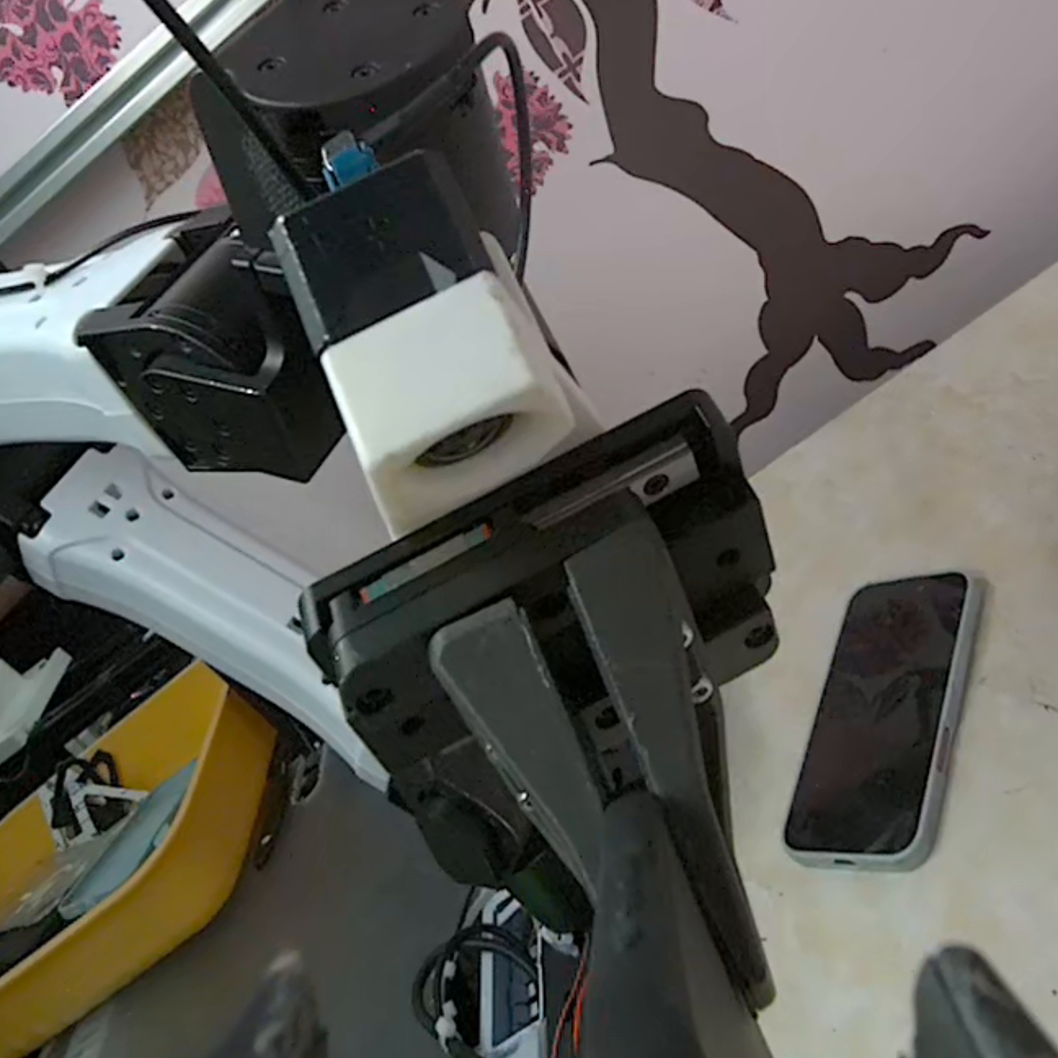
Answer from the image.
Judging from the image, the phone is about 5.8 inches long.
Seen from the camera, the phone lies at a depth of 20.7 inches.
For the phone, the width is 2.7 inches.
